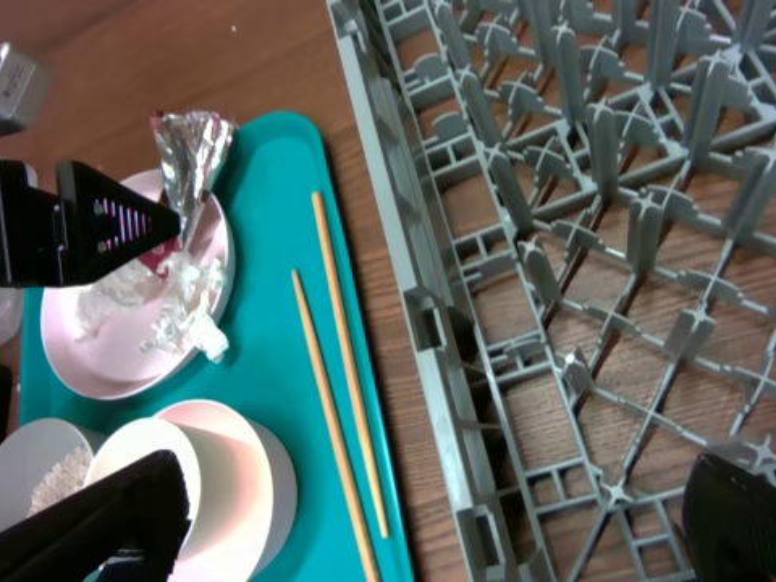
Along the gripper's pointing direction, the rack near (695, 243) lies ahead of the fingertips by 8.2 in.
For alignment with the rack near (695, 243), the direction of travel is right.
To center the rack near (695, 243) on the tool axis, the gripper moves 5.8 in right and 1.1 in down.
